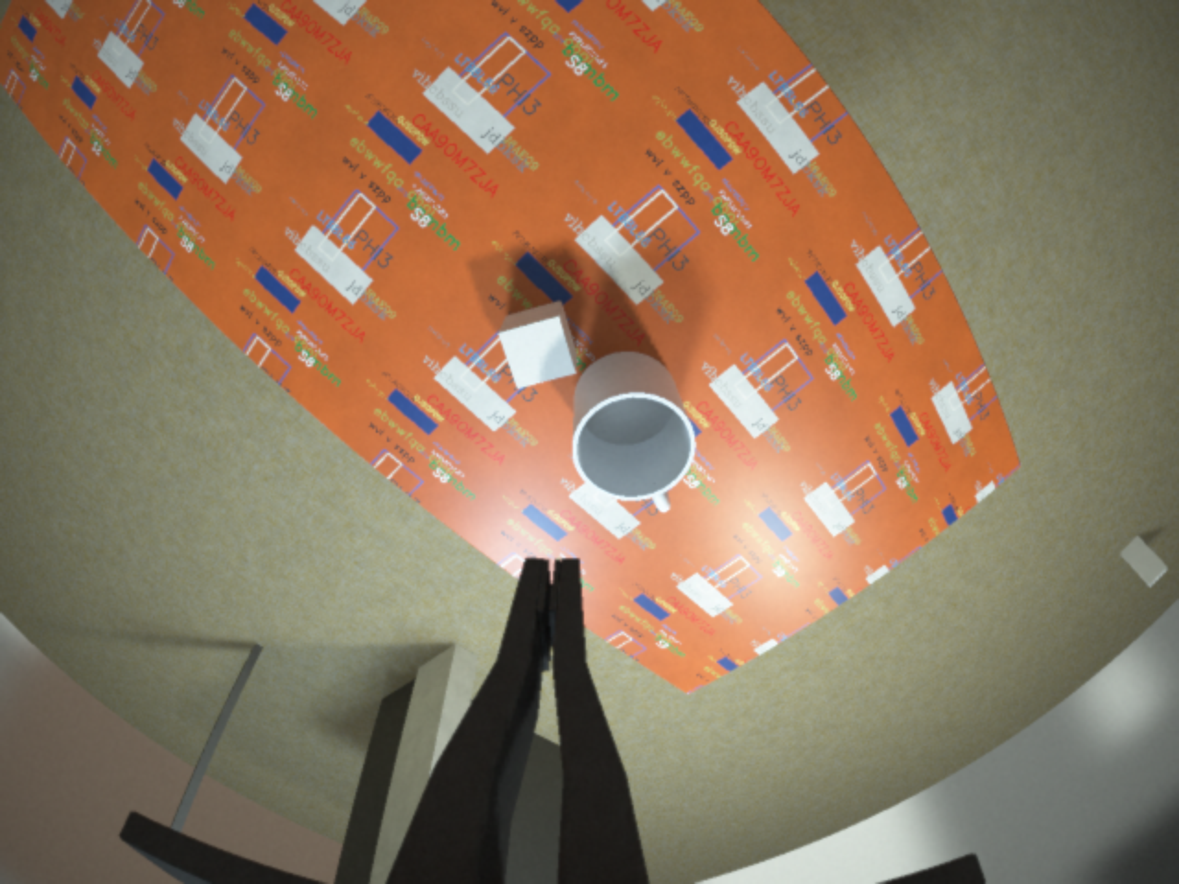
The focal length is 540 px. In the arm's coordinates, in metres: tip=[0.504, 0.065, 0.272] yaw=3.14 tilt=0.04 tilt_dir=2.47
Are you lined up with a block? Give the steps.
Block: pixel (538, 345)
Going straight down, the gripper lands at: (574, 276)
Offset right in the image ≈ -0.025 m
Offset up in the image ≈ -0.040 m
Image right, in the arm's axes = (cos(yaw), sin(yaw)) = (cos(3.14), sin(3.14)) = (-1.000, 0.002)
Image up, in the arm's axes = (-sin(yaw), cos(yaw)) = (-0.002, -1.000)
Move = offset right * image right + offset up * image up = -0.025 * (-1.000, 0.002) + (-0.040) * (-0.002, -1.000) = (0.025, 0.040) m
Target = tip + move = (0.504, 0.065) + (0.025, 0.040) = (0.529, 0.105) m
Length of the move = sqrt(0.025^2 + 0.040^2) = 0.047 m
Lined up (within 0.02 m)? 0.047 >= 0.02, so no
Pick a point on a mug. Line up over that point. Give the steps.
Mug: pixel (630, 430)
Going straight down, the gripper lands at: (574, 276)
Offset right in the image ≈ 0.045 m
Offset up in the image ≈ -0.132 m
Image right, in the arm's axes = (cos(yaw), sin(yaw)) = (cos(3.14), sin(3.14)) = (-1.000, 0.002)
Image up, in the arm's axes = (-sin(yaw), cos(yaw)) = (-0.002, -1.000)
Move = offset right * image right + offset up * image up = 0.045 * (-1.000, 0.002) + (-0.132) * (-0.002, -1.000) = (-0.045, 0.132) m
Target = tip + move = (0.504, 0.065) + (-0.045, 0.132) = (0.459, 0.197) m
Length of the move = sqrt((-0.045)^2 + 0.132^2) = 0.139 m
Lined up before moving (within 0.02 m)? 0.139 >= 0.02, so no
